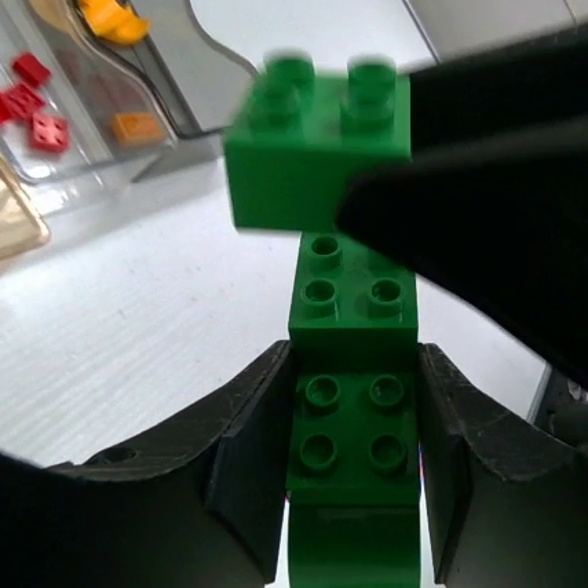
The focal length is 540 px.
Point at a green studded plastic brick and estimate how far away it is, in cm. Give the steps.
Location: (309, 130)
Opposite edges: (225, 143), (409, 143)
Size in pixels = 409 - 225 = 184 px
Real size: about 3.0 cm
Distance from the camera = focal length * real size / size in pixels = 540 * 3.0 / 184 = 8.8 cm
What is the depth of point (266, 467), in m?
0.107
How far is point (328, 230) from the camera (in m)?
0.098
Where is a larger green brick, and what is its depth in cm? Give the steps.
Location: (354, 298)
Opposite edges: (292, 300), (416, 303)
Size in pixels = sqrt((416 - 292)^2 + (303 - 300)^2) = 124 px
Real size: about 3.1 cm
Distance from the camera = focal length * real size / size in pixels = 540 * 3.1 / 124 = 13.5 cm
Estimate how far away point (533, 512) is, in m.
0.048
